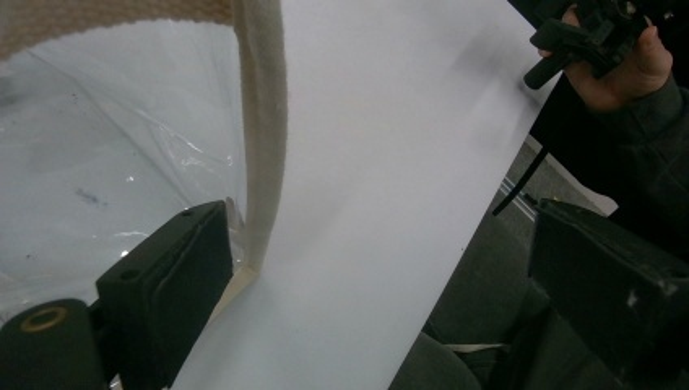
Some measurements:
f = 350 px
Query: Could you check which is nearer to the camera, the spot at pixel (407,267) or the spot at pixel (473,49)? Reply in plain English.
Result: The spot at pixel (407,267) is nearer the lens.
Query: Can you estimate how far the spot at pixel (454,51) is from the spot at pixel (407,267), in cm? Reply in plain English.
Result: It's about 27.1 cm.
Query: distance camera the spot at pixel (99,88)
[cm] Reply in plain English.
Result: It's roughly 21.0 cm from the lens.
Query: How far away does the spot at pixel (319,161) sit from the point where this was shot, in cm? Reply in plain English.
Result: Roughly 25.8 cm.
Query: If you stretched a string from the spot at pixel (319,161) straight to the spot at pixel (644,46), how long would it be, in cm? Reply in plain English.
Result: The distance is about 31.1 cm.
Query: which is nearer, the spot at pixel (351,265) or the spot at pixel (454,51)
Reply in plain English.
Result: The spot at pixel (351,265), I think.
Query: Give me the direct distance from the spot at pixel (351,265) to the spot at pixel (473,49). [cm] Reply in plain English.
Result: It comes to 32.1 cm.
